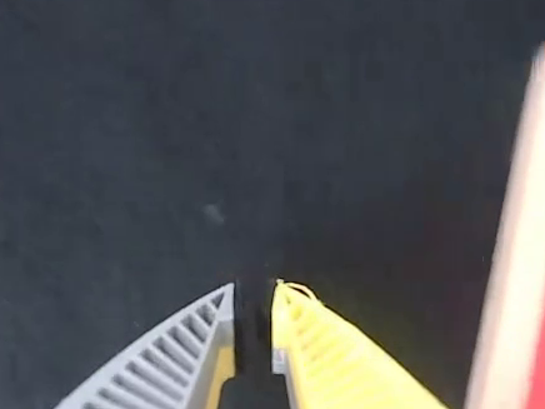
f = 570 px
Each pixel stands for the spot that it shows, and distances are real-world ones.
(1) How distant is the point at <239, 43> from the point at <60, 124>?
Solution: about 4.9cm
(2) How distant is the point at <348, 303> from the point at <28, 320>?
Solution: about 7.9cm
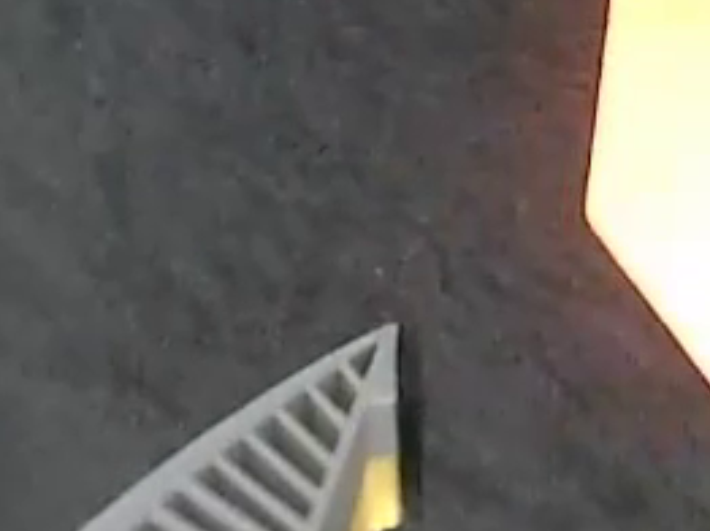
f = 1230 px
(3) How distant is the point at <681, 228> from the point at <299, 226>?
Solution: about 6.0cm
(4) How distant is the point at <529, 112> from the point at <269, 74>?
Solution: about 4.0cm
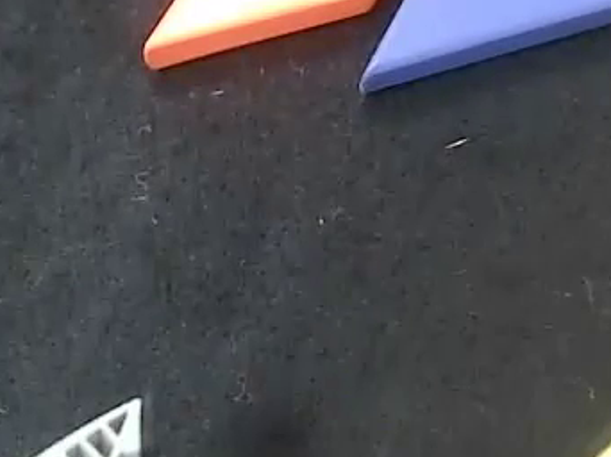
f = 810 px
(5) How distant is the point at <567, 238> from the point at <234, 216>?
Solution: about 6.4cm
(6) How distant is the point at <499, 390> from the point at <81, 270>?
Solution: about 8.2cm
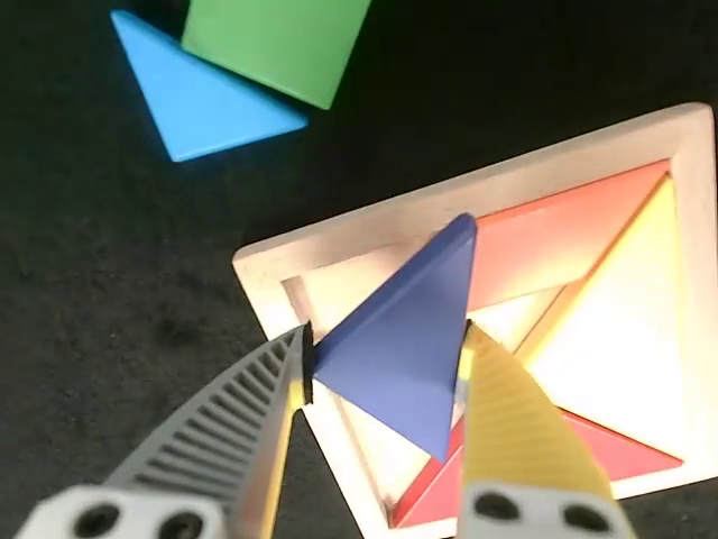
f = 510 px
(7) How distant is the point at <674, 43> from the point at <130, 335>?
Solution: about 15.8cm
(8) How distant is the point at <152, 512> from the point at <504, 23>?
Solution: about 11.4cm
